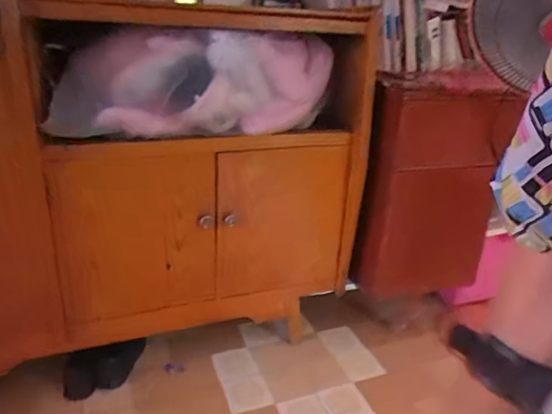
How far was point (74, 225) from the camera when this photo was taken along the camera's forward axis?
107.5 centimetres

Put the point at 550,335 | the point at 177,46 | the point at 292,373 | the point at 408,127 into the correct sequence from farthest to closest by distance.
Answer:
the point at 292,373 > the point at 408,127 > the point at 177,46 > the point at 550,335

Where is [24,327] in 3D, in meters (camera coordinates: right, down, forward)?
(-0.620, 0.297, 1.084)

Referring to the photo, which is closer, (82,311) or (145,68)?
(145,68)

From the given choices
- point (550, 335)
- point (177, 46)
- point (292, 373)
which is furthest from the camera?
point (292, 373)

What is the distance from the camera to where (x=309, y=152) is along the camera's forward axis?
3.939 ft

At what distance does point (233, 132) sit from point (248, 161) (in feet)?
0.282

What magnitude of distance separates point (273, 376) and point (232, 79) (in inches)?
35.09

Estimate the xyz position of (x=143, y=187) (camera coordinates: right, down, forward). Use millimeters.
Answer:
(-319, -47, 1056)

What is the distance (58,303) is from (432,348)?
3.814 feet

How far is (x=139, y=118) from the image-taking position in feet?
3.171

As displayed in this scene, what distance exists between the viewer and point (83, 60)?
923mm

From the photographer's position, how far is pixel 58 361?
1149mm

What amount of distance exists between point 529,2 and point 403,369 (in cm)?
103.6

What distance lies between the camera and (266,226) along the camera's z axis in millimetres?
1309

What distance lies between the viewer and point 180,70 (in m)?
0.989

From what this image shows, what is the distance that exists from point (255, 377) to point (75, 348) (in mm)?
522

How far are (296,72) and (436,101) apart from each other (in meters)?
0.373

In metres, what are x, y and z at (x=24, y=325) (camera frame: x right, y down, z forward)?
(-0.620, 0.294, 1.085)

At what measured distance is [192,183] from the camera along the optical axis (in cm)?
109.1

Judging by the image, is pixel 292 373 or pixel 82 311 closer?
pixel 82 311

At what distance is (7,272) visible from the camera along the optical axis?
3.445ft
